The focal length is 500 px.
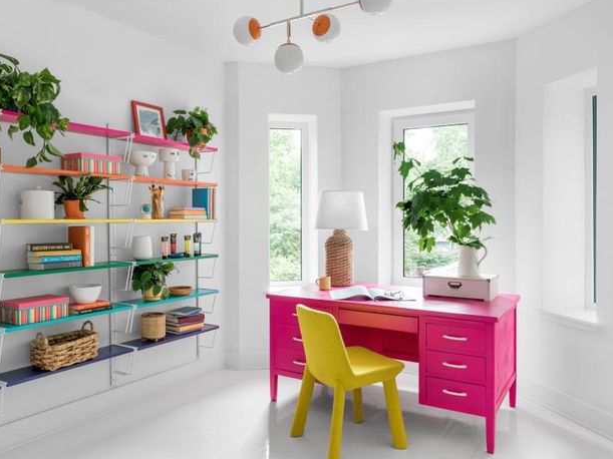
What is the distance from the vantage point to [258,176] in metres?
3.97

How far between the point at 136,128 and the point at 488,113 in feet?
7.97

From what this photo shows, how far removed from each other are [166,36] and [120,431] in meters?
2.56

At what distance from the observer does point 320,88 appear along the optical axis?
4123 mm

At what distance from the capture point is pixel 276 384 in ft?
10.7

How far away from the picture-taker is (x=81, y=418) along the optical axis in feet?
9.55

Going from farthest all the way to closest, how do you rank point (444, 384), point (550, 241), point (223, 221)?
1. point (223, 221)
2. point (550, 241)
3. point (444, 384)

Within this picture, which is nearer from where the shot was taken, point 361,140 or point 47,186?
point 47,186

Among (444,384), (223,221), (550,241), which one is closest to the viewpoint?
(444,384)

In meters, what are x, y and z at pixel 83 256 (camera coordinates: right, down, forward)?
(-1.24, 0.15, 2.73)

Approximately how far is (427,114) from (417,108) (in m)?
0.14

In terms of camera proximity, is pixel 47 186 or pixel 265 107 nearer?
pixel 47 186

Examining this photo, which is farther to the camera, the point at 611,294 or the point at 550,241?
the point at 550,241

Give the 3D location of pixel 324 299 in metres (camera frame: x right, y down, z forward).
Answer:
(0.11, 0.42, 3.04)

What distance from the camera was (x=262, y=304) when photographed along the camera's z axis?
3.97 metres

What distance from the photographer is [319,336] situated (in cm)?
244

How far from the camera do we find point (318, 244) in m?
4.17

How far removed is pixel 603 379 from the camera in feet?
9.32

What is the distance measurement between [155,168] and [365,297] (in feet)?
5.46

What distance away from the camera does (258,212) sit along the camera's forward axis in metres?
3.98

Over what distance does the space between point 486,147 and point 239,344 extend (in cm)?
236

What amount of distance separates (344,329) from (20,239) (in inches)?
81.0

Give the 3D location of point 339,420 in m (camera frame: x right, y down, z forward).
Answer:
(0.16, 0.92, 2.41)
